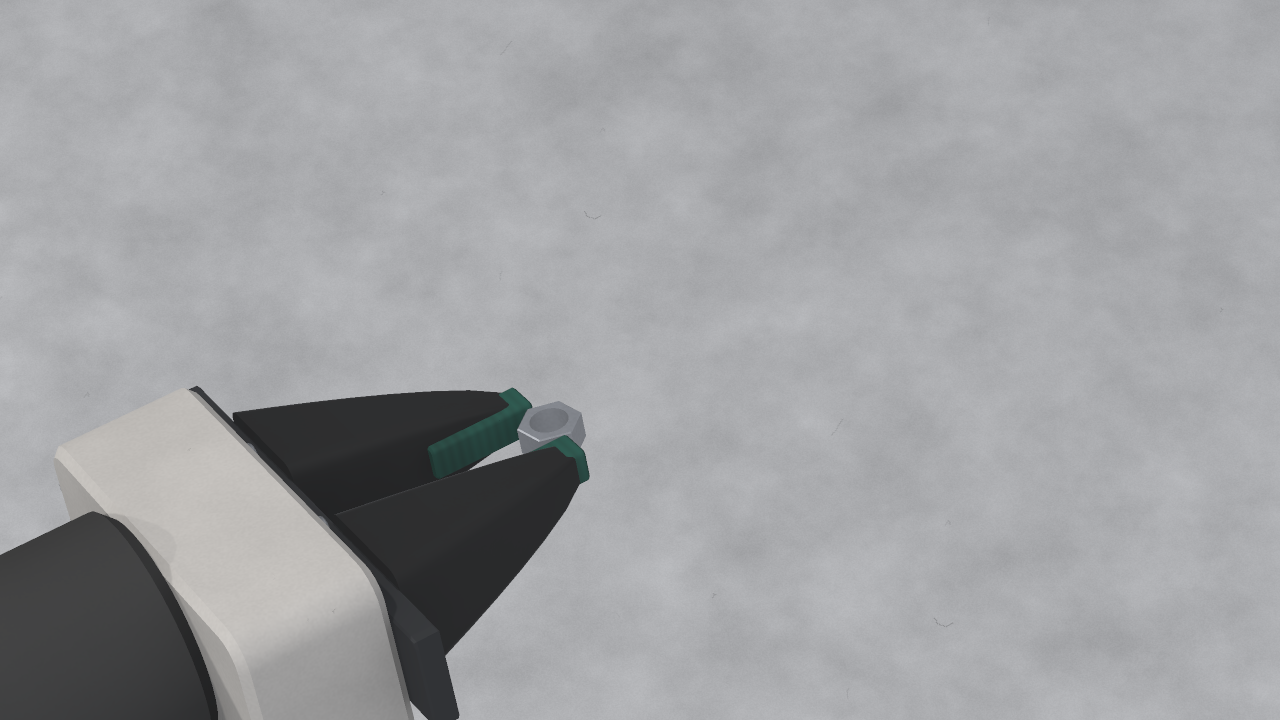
- the nut at (550, 426) range from camera: 0.92 meters
- estimated depth of the surface at (737, 437): 2.14 meters
- the surface at (1073, 348) distance from the nut at (550, 426): 1.27 meters
- nearer of the surface at (307, 711) and the surface at (291, 144): the surface at (307, 711)
- the surface at (483, 598) vs the surface at (332, 14) farther: the surface at (332, 14)
